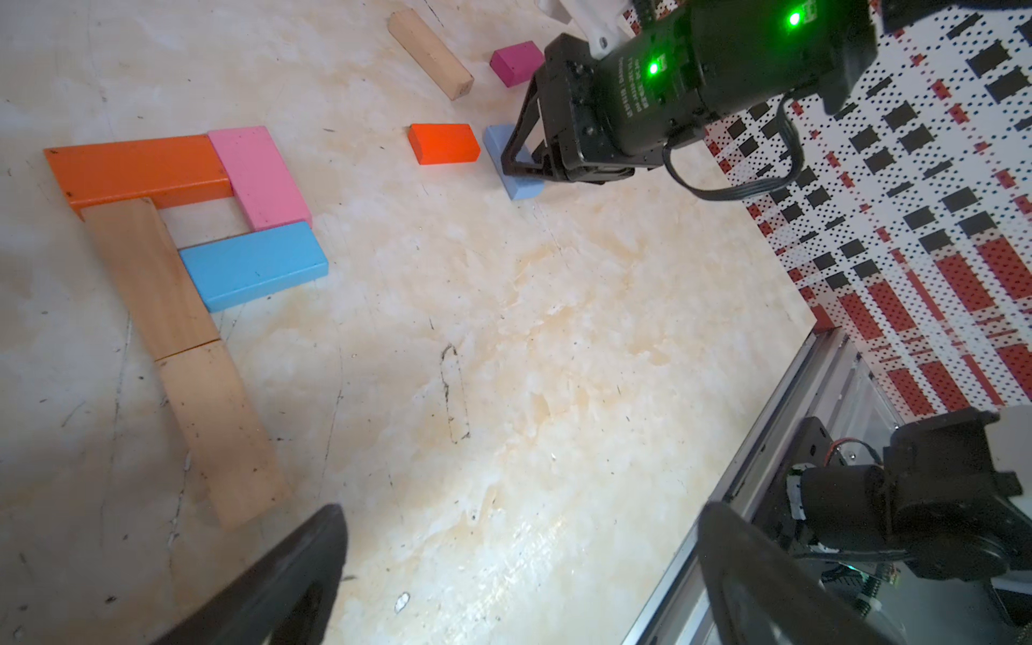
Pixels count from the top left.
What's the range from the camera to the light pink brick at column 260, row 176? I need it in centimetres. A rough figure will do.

Approx. 20cm.

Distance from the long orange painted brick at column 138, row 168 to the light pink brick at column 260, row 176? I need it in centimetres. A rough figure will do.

Approx. 5cm.

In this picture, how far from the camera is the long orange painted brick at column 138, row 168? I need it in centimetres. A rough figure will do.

Approx. 18cm.

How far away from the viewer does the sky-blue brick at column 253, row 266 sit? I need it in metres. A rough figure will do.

Approx. 0.18m.

